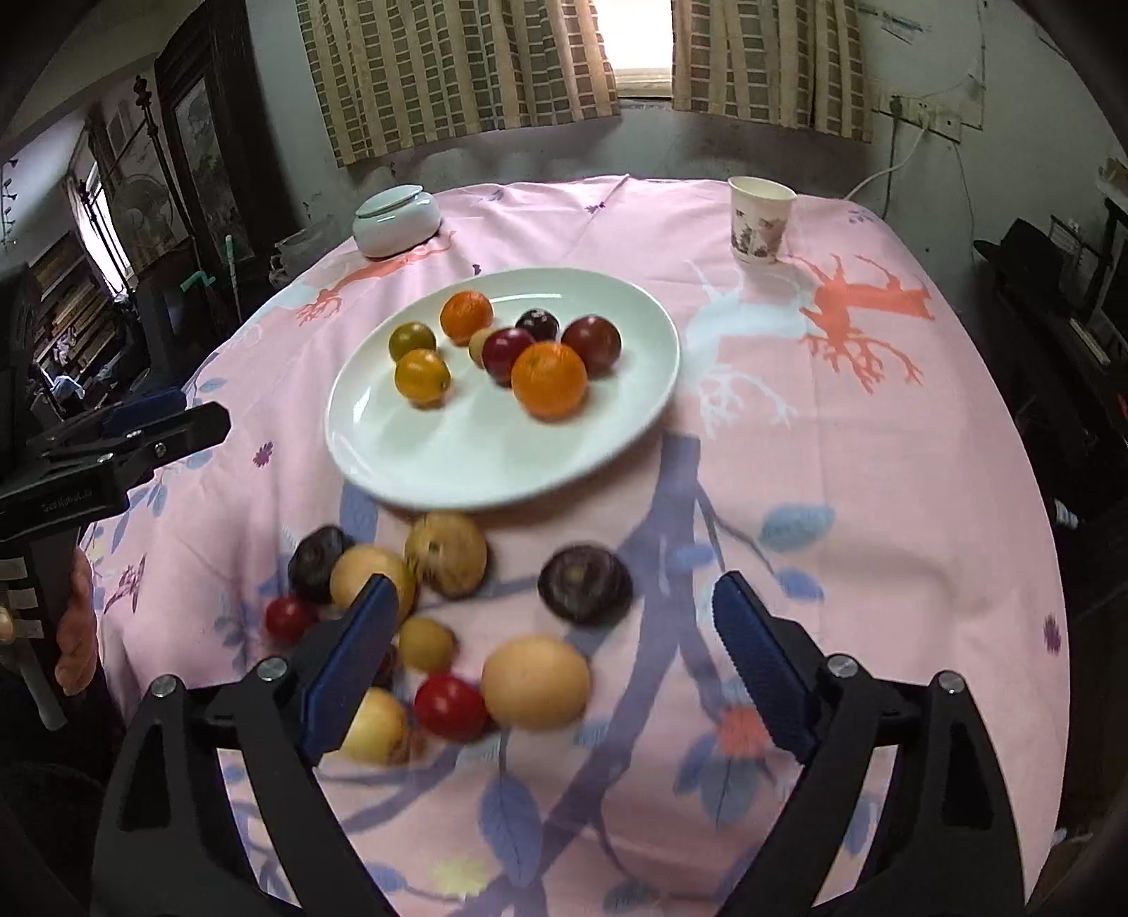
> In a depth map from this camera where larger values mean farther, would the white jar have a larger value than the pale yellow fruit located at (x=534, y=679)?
Yes.
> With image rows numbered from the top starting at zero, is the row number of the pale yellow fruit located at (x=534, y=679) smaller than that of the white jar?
No.
